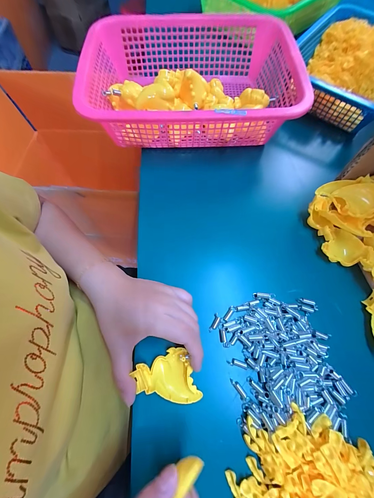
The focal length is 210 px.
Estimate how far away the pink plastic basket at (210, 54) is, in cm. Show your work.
Edges: (72, 90), (312, 86)
Physical span ≈ 42.6 cm
Span in pixels = √((312 - 72)² + (90 - 86)²) = 240 px
Depth = focal length × physical span / span in pixels = 210 × 42.6 / 240 = 37.3 cm
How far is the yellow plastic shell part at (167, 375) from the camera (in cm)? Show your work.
Edges: (136, 392), (202, 392)
Physical span ≈ 7.4 cm
Span in pixels = 202 - 136 = 66 px
Depth = focal length × physical span / span in pixels = 210 × 7.4 / 66 = 23.5 cm
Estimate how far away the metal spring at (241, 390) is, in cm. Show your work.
Edges: (231, 379), (246, 401)
Physical span ≈ 3.2 cm
Span in pixels = √((246 - 231)² + (401 - 379)²) = 27 px
Depth = focal length × physical span / span in pixels = 210 × 3.2 / 27 = 24.9 cm
